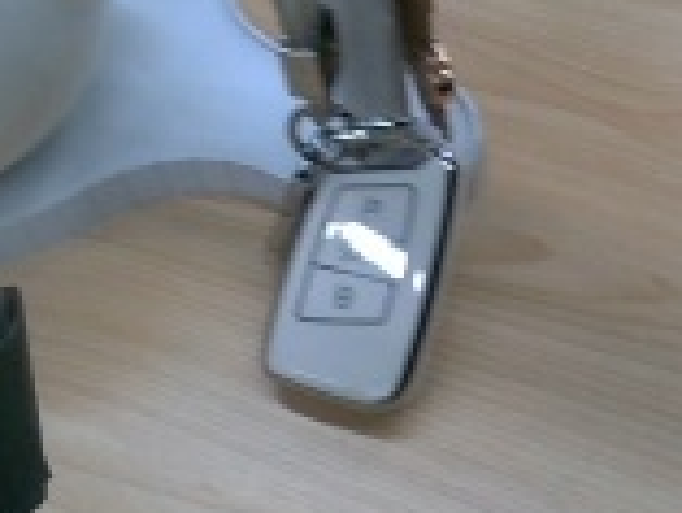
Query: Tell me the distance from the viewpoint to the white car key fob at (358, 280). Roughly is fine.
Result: The camera is 229 mm from the white car key fob at (358, 280).
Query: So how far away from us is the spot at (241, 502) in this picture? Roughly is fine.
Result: 233 mm.
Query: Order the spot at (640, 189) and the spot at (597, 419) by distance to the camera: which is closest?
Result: The spot at (597, 419) sits closer.
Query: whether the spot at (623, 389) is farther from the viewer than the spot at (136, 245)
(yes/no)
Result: no
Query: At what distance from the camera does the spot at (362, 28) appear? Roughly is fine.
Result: Its depth is about 227 mm.
